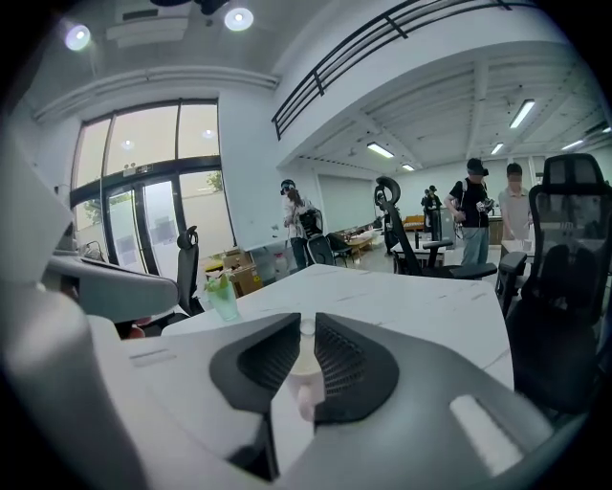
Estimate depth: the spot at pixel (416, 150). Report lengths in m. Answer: Approximately 3.199 m
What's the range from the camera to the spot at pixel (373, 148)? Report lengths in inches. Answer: Approximately 99.8 in
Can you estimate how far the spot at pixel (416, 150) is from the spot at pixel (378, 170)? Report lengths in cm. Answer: Approximately 194.9 cm
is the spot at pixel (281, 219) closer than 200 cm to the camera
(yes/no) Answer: No
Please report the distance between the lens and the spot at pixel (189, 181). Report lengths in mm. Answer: Approximately 2266 mm
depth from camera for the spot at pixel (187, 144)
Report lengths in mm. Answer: Approximately 2122 mm
